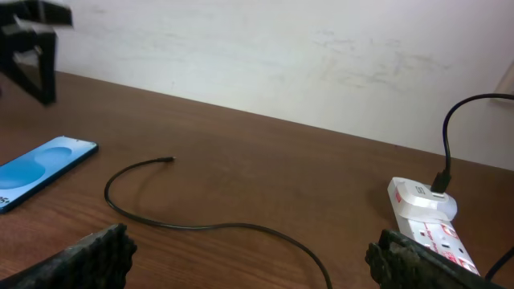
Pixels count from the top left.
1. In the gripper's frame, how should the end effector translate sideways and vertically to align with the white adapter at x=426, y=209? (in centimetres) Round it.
right: 21 centimetres, then down: 14 centimetres
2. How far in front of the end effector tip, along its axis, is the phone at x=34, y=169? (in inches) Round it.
approx. 9 inches
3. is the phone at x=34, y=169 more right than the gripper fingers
nope
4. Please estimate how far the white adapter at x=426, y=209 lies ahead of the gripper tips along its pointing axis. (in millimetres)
approx. 190 millimetres
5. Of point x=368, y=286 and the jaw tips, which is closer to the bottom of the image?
point x=368, y=286
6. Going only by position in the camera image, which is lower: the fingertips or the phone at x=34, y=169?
the fingertips
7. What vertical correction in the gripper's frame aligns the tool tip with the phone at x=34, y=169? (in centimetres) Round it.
down: 11 centimetres
